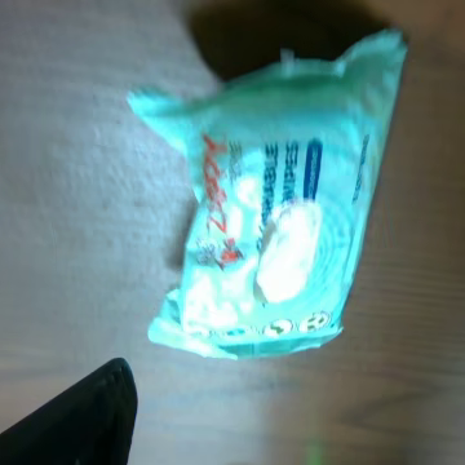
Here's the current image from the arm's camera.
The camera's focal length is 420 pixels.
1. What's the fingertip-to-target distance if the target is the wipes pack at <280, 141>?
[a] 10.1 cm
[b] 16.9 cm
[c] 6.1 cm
[c]
